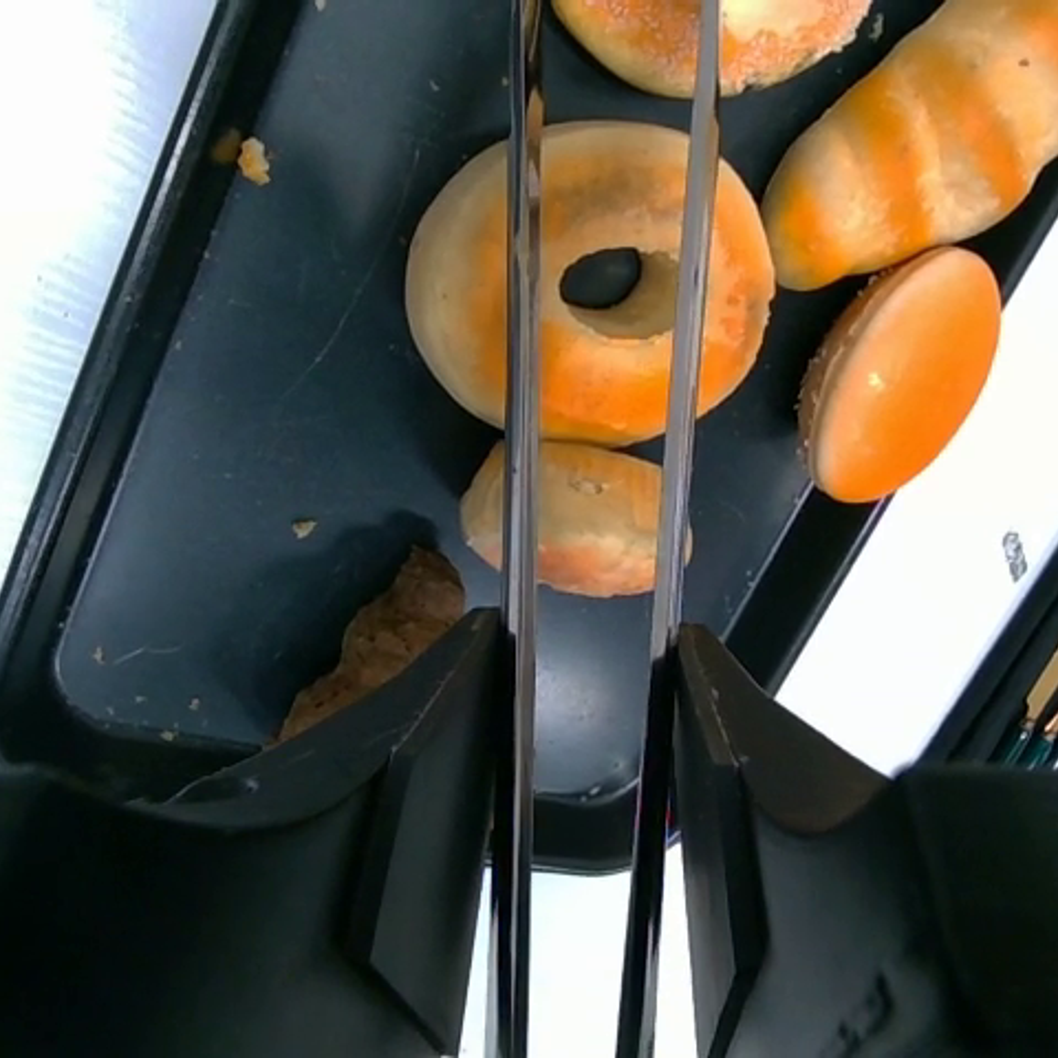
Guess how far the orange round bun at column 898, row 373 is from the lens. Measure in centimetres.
approximately 25.6 cm
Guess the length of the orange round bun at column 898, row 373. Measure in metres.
approximately 0.082 m
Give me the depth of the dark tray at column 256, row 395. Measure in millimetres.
approximately 220 mm
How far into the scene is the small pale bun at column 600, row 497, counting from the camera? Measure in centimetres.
approximately 21.2 cm
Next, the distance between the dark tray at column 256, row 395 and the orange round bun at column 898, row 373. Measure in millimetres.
approximately 179 mm
